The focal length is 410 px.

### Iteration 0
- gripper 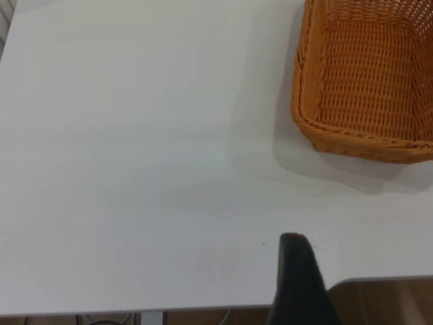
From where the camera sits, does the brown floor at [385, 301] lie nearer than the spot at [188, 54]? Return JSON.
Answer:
{"answer": false}
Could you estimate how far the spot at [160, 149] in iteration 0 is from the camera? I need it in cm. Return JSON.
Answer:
{"answer_cm": 53.7}
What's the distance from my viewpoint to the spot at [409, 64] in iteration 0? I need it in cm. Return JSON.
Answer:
{"answer_cm": 57.9}

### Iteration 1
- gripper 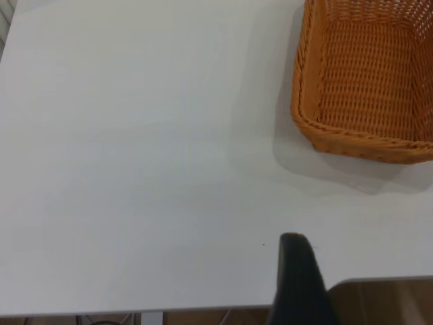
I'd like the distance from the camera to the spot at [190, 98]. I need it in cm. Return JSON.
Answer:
{"answer_cm": 57.3}

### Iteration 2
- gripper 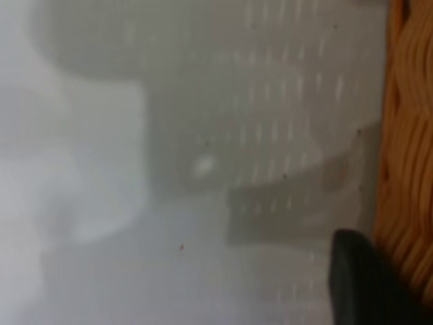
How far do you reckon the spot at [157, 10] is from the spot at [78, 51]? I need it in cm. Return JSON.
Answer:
{"answer_cm": 2.8}
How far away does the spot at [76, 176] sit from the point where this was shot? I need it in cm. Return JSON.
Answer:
{"answer_cm": 14.0}

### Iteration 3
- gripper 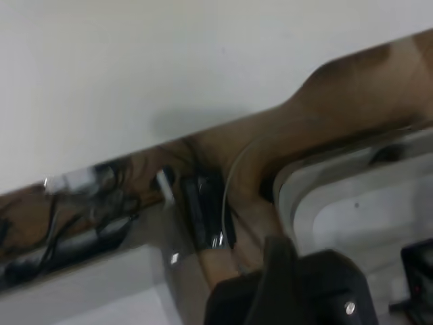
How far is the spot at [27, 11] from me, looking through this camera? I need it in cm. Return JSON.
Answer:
{"answer_cm": 38.7}
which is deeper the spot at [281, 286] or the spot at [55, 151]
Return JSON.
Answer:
{"answer": "spot at [55, 151]"}
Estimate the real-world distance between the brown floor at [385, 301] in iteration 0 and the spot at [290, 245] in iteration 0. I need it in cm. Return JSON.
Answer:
{"answer_cm": 122.1}
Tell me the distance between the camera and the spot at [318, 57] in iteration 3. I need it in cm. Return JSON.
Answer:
{"answer_cm": 39.5}
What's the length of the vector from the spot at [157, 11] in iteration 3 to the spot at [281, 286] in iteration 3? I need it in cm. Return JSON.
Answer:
{"answer_cm": 34.7}
